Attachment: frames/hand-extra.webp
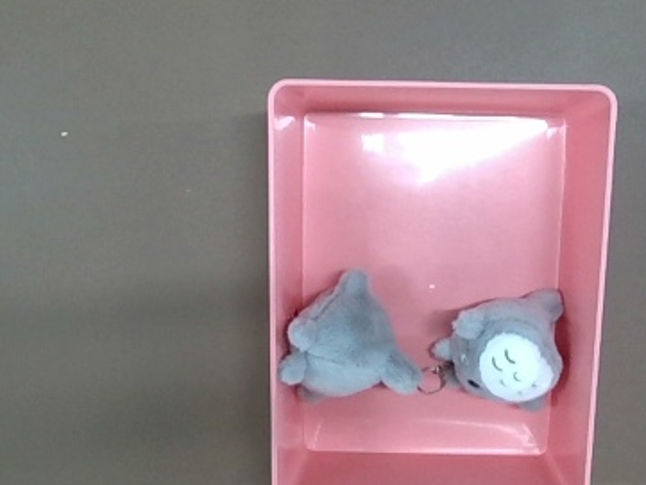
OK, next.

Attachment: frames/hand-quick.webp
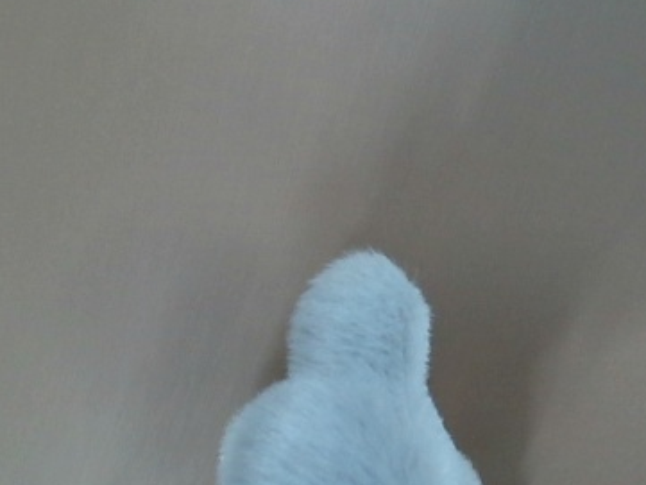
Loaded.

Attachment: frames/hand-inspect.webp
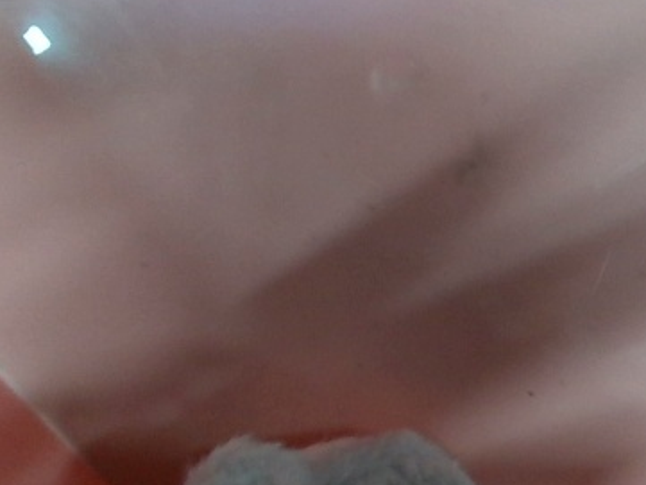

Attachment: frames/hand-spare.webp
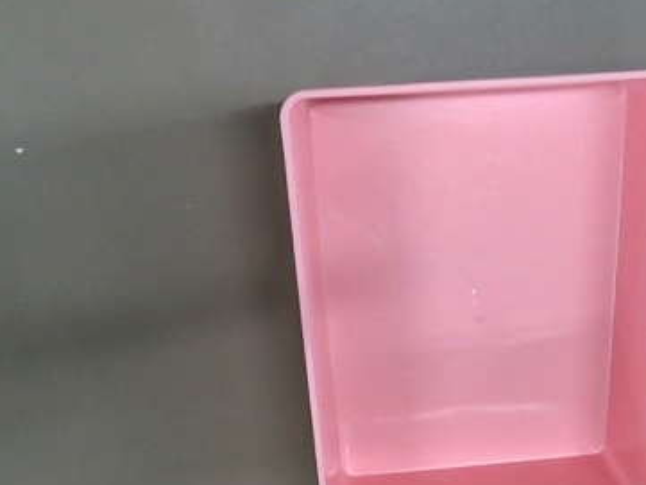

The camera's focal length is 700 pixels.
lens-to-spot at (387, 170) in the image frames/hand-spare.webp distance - 49cm
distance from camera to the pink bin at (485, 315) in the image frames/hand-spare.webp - 51cm
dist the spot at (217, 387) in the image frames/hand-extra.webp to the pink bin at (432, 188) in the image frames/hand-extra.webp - 26cm
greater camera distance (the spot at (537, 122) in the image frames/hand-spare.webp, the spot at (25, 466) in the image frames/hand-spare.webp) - the spot at (25, 466) in the image frames/hand-spare.webp
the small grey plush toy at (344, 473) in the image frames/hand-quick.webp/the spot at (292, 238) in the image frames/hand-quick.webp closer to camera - the small grey plush toy at (344, 473) in the image frames/hand-quick.webp
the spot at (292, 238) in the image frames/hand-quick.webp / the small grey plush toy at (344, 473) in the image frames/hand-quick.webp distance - 8cm
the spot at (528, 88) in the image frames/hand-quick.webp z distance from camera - 19cm
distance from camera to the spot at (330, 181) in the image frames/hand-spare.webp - 49cm
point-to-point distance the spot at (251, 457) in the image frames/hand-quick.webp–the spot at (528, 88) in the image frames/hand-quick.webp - 12cm
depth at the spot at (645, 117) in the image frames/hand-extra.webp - 55cm
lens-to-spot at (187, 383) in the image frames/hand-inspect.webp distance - 16cm
